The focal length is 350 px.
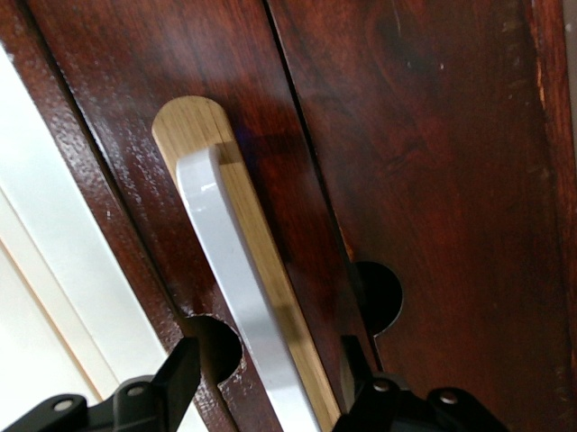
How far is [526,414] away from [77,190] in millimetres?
257

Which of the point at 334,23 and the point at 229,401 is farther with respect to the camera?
the point at 229,401

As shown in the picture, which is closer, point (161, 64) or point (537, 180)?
point (161, 64)

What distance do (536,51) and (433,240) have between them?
86mm

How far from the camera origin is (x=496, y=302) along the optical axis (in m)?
0.17

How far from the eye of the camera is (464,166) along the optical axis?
15.0 cm

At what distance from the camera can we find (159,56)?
12.9cm

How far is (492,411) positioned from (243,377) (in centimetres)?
14.0

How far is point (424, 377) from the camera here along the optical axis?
0.18 meters

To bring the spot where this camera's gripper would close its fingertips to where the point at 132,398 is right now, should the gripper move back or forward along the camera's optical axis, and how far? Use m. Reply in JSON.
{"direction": "back", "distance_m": 0.058}

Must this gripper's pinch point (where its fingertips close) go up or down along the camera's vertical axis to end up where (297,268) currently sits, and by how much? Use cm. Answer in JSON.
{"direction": "up", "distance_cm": 3.1}

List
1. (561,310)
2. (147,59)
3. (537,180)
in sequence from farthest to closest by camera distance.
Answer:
(561,310), (537,180), (147,59)

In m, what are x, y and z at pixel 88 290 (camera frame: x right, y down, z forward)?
(-0.090, 0.031, 0.154)

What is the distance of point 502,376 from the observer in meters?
0.19

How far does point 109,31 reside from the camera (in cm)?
12.5

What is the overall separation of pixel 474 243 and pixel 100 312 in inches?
6.88

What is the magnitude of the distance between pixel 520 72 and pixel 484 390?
0.16 meters

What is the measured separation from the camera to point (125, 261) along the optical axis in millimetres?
151

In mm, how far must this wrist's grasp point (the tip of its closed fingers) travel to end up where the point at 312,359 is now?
26

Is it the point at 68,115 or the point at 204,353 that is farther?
the point at 204,353

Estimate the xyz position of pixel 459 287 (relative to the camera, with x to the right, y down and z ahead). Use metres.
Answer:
(0.081, 0.032, 0.168)

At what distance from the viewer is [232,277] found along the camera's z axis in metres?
0.12

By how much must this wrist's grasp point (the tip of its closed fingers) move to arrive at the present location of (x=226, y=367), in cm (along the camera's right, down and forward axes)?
(-2.0, 2.1, 1.0)

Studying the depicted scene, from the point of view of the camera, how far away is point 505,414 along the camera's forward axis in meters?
0.20

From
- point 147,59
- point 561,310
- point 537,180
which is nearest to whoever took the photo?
point 147,59

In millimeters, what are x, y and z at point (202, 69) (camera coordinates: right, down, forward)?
(-33, -57, 131)

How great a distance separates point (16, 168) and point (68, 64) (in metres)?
0.05
